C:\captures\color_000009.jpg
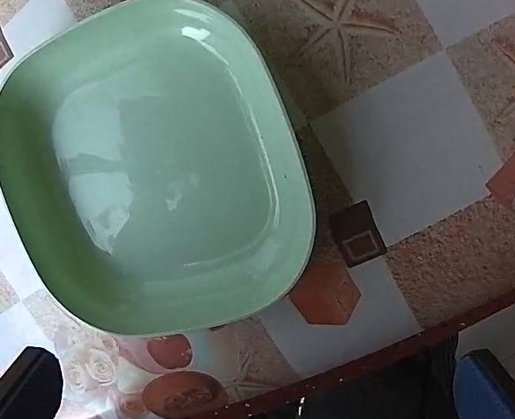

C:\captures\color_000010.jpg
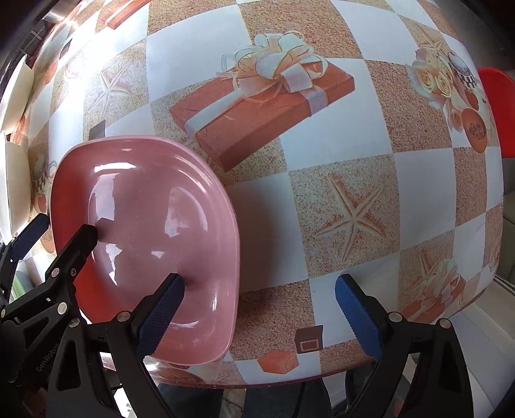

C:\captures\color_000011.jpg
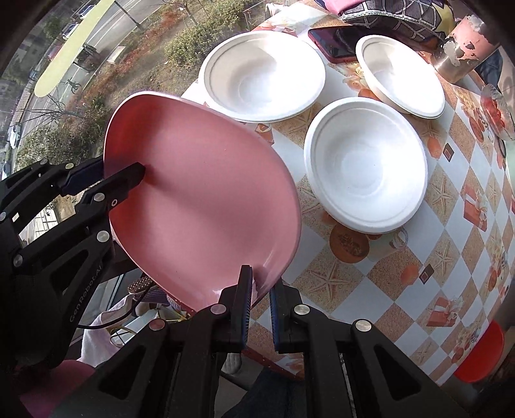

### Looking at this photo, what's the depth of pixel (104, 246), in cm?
8.8 cm

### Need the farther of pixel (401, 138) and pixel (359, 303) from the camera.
Pixel (359, 303)

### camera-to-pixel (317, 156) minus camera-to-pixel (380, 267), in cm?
-2.8 cm

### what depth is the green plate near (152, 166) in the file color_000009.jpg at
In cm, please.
22.2 cm

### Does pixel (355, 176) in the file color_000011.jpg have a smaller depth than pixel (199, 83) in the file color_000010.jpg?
No

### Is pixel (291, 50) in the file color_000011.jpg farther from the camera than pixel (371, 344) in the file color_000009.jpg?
No

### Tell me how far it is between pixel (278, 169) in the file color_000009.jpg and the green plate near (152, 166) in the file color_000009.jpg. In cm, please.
6.2 cm

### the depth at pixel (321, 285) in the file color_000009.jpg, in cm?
22.6 cm

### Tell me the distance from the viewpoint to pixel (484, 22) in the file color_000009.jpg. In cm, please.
17.8 cm

